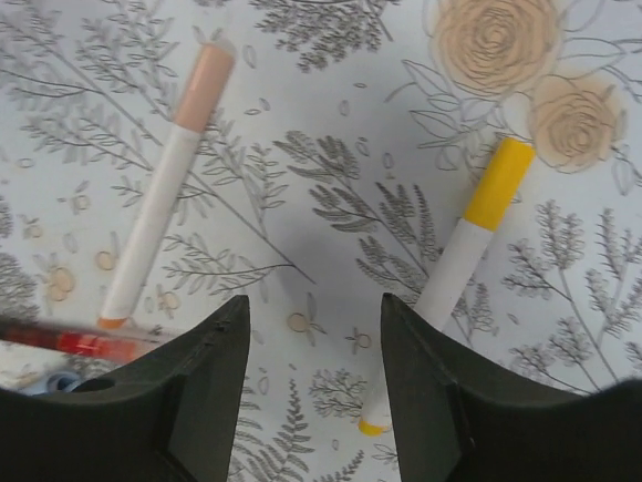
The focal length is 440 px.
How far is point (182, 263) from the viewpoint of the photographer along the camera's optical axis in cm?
18.1

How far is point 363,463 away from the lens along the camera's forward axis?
18.5 centimetres

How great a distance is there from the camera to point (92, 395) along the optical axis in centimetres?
6.4

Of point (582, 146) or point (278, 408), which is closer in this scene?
point (582, 146)

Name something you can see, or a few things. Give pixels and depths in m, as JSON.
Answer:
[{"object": "red pen", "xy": [64, 338], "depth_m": 0.189}, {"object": "pink-capped white pen", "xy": [169, 188], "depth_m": 0.176}, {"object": "yellow-capped white pen", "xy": [463, 255], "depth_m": 0.159}]

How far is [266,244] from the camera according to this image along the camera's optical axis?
174mm

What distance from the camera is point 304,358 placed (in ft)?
0.591

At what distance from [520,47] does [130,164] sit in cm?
15.2

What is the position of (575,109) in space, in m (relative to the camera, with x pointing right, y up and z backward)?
(0.086, 0.044, -0.147)

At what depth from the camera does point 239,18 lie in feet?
0.522

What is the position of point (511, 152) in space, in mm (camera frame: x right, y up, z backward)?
(64, 30, -145)

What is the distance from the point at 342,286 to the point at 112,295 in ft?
0.331

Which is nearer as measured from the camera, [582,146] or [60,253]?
[582,146]

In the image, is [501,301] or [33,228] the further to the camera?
[33,228]

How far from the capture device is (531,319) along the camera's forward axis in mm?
162

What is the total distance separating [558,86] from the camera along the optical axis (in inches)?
5.76

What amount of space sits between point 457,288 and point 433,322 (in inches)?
0.64

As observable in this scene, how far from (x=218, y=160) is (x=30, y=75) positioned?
8.7 centimetres
